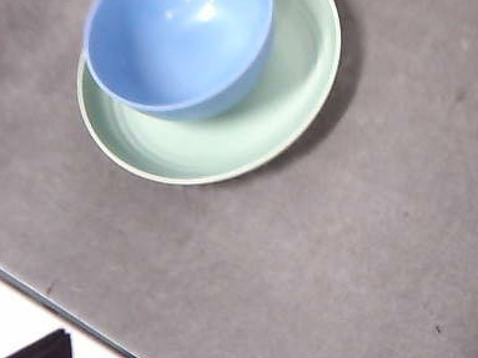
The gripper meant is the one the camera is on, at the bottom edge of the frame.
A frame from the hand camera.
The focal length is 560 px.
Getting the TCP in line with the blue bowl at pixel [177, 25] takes 3 inches to the left and 2 inches up.
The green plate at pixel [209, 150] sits 12 inches from the gripper's fingertips.
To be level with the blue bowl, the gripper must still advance 14 inches.
